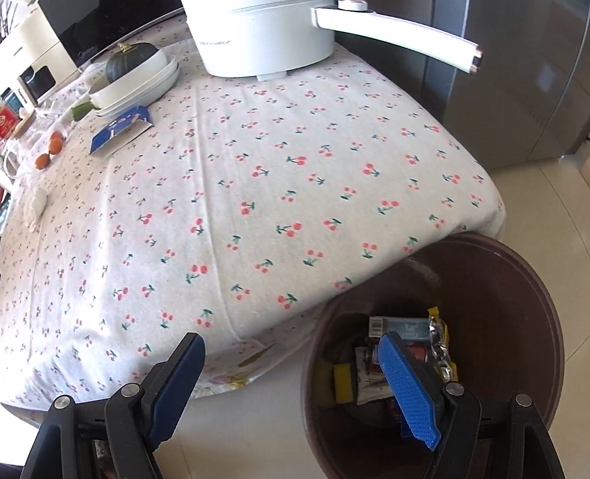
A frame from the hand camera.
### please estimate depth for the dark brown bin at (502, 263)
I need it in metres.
0.201m

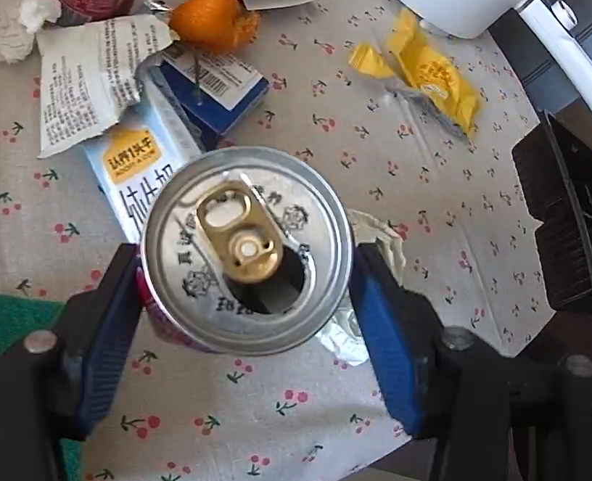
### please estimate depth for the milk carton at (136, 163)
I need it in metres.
0.187m

